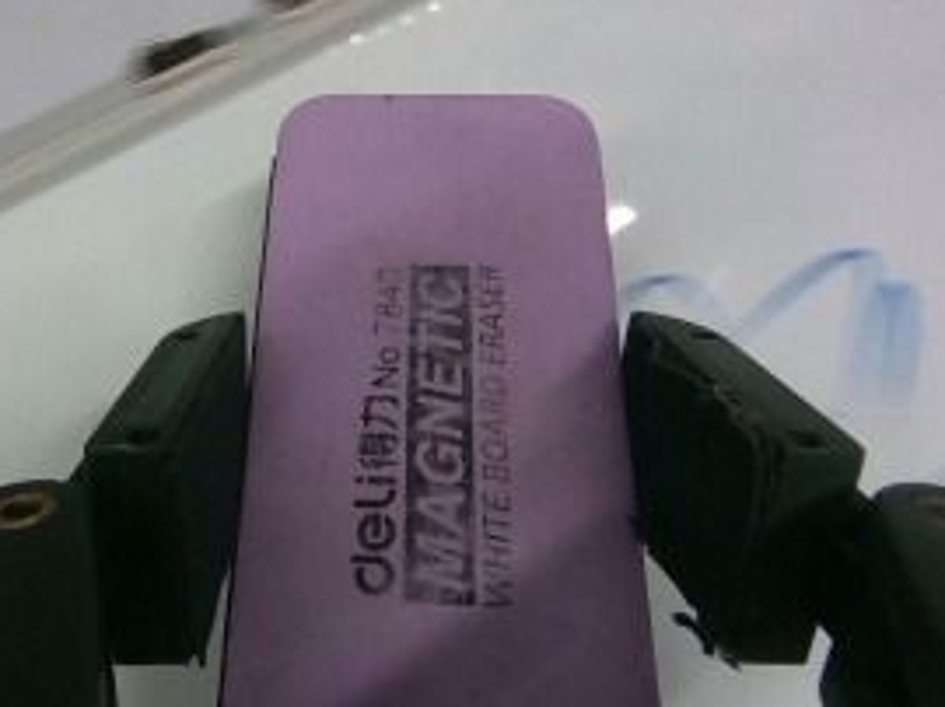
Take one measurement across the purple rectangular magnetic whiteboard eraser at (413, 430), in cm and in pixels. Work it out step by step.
Physical size ~ 4.3 cm
Edge pixels: (253, 430), (624, 430)
Size in pixels = 624 - 253 = 371 px
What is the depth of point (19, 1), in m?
0.186
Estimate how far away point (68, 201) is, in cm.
15.1
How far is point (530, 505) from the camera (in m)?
0.085
